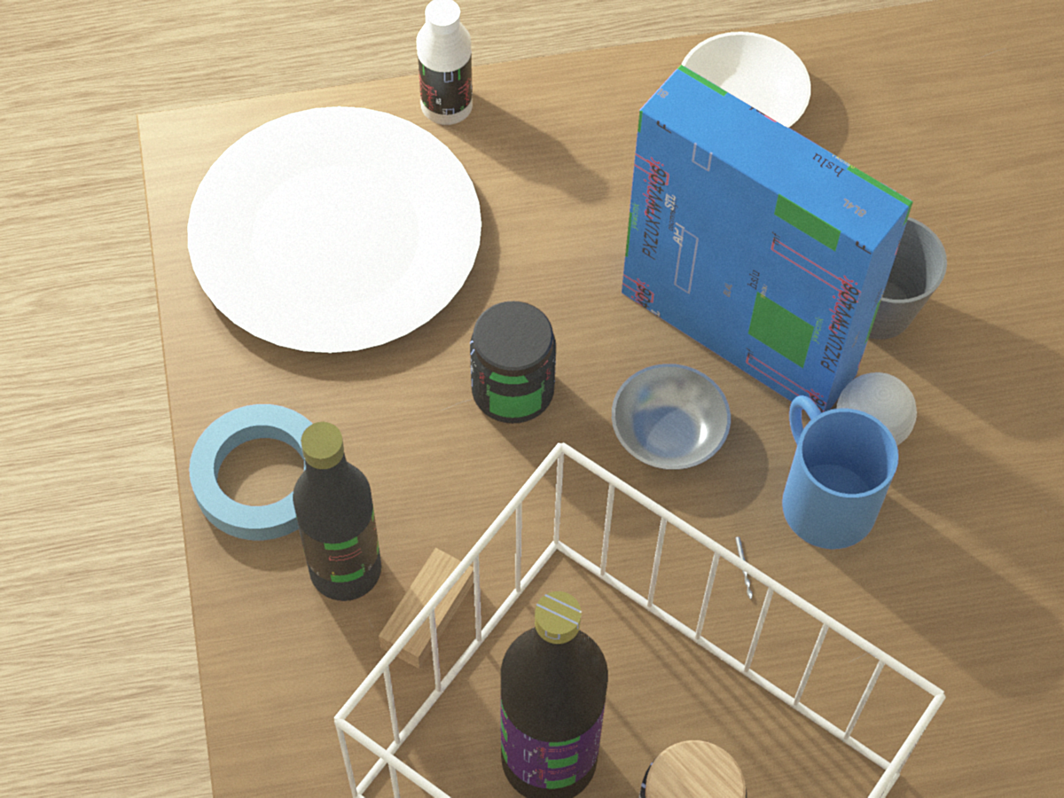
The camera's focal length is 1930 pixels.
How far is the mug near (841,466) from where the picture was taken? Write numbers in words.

One hundred sixty-four centimetres

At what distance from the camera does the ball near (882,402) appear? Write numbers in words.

One hundred sixty centimetres

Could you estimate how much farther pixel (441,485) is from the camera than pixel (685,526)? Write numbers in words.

Twenty-two centimetres

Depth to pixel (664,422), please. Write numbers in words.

One hundred sixty-six centimetres

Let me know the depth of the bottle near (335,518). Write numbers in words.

One hundred forty-five centimetres

